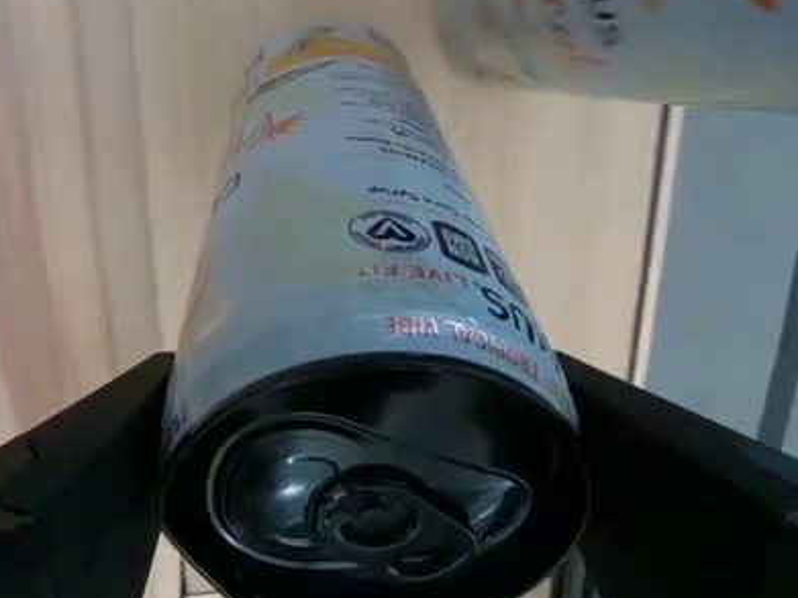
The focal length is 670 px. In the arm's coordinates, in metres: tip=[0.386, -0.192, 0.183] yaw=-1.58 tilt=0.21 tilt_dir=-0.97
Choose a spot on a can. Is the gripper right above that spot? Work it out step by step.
Can: pixel (374, 496)
Going straight down, the gripper lands at: (367, 374)
Gap right in the picture ≈ -0.007 m
Gap up in the picture ≈ -0.002 m
Picture right, in the arm's axes = (cos(yaw), sin(yaw)) = (cos(-1.58), sin(-1.58)) = (-0.009, -1.000)
Picture up, in the arm's axes = (-sin(yaw), cos(yaw)) = (1.000, -0.009)
Move = gap right × picture right + gap up × picture up = -0.007 × (-0.009, -1.000) + (-0.002) × (1.000, -0.009) = (-0.002, 0.007) m
New position = tip + move = (0.386, -0.192) + (-0.002, 0.007) = (0.384, -0.185) m
Length of the move = √((-0.002)² + 0.007²) = 0.007 m
Lined up (within 0.02 m)? 0.007 < 0.02, so yes
